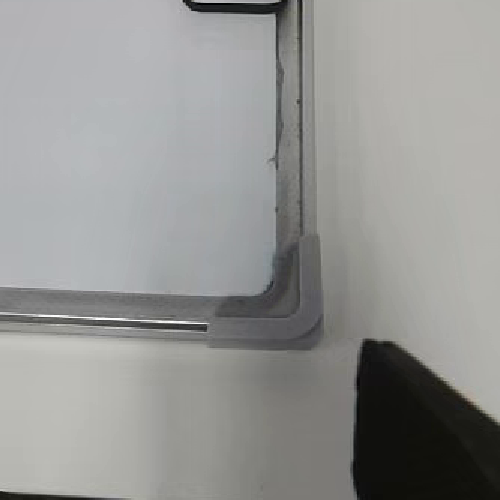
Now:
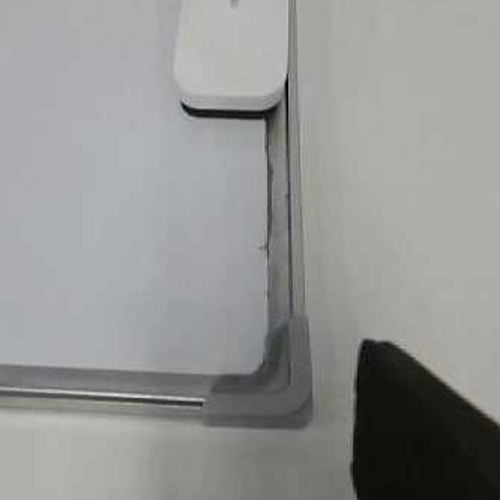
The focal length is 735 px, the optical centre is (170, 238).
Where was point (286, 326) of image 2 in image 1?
[295, 245]
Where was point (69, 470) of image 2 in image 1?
[71, 395]
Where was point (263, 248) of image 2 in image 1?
[271, 160]
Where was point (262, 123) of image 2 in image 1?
[271, 18]
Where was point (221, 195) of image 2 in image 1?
[227, 102]
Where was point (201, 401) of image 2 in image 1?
[206, 325]
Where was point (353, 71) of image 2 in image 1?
out of view
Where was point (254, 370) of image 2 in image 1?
[261, 291]
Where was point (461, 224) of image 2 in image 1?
[487, 129]
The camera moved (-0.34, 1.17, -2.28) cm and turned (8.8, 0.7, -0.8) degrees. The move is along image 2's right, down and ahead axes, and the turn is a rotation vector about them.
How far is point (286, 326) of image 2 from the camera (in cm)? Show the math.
In image 1: (295, 245)
Lens distortion: small
Without the rotation = (295, 245) rotated by (-8.8, -0.7, 0.8) degrees = (286, 361)
Shift in y = 361 − 326 = 35 px
Pixels from centre = 361 − 238 = 123 px
Depth = (focal length × move down − pixels from centre × move ahead) / shift = (735 × 1.17 − 123 × (-2.28)) / 35 = (859.95 − (-280.44)) / 35 = 1140.39 / 35 = 32.6 cm
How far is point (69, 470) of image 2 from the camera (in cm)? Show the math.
In image 1: (71, 395)
Lens distortion: small
Without the rotation = (71, 395) rotated by (-8.8, -0.7, 0.8) degrees = (54, 517)
Shift in y = 517 − 470 = 47 px
Pixels from centre = 517 − 238 = 279 px
Depth = (focal length × move down − pixels from centre × move ahead) / shift = (735 × 1.17 − 279 × (-2.28)) / 47 = (859.95 − (-636.12)) / 47 = 1496.07 / 47 = 31.8 cm
